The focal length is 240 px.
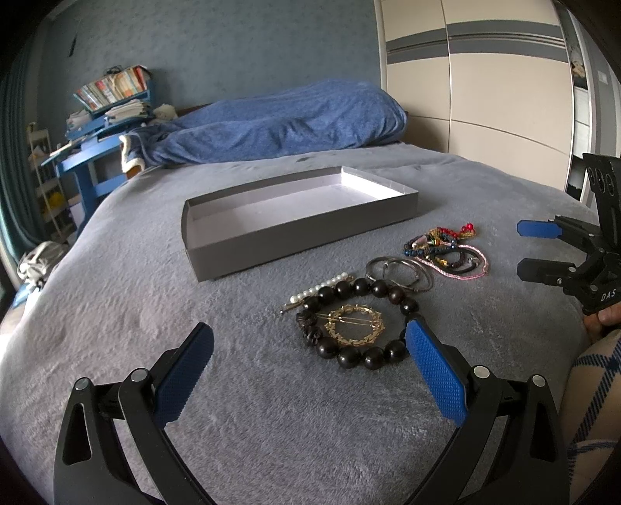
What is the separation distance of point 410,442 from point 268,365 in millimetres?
94

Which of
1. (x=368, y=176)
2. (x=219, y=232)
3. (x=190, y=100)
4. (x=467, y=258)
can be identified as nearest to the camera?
(x=467, y=258)

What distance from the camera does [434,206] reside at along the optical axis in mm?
345

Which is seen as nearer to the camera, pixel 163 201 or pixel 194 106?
pixel 163 201

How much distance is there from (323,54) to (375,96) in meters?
0.977

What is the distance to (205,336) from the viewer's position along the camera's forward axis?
0.322 feet

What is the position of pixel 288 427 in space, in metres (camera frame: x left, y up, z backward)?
(0.012, -0.087, -0.100)

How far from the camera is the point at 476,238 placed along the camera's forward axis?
249 mm

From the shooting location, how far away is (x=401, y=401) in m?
0.106

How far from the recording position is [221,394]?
11.6 centimetres

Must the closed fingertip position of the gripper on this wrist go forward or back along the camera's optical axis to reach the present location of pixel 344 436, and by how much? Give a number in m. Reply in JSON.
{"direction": "back", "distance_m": 0.037}

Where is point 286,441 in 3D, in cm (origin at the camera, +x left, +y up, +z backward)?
(1.2, -9.1, -9.3)

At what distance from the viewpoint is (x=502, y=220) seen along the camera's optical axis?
0.295 metres

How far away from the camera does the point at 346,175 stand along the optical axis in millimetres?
426

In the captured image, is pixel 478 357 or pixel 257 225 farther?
pixel 257 225

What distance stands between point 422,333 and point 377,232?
0.634 feet

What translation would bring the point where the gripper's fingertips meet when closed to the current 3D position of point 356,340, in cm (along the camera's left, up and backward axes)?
(-3.0, -1.9, -1.4)

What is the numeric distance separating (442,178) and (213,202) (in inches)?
20.03

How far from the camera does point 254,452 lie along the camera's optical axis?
87 millimetres

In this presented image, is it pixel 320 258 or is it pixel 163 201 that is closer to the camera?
pixel 320 258

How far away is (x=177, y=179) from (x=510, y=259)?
2.748ft

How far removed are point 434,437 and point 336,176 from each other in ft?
1.396

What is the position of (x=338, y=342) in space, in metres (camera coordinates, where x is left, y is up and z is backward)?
(-0.018, -0.054, -0.145)

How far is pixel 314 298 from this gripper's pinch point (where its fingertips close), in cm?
4.1

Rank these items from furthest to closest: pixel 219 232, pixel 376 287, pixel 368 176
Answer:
pixel 368 176 > pixel 219 232 > pixel 376 287

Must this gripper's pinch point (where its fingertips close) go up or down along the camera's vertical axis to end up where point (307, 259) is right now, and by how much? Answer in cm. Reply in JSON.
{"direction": "up", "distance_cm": 3.3}

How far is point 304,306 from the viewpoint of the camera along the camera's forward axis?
169 millimetres
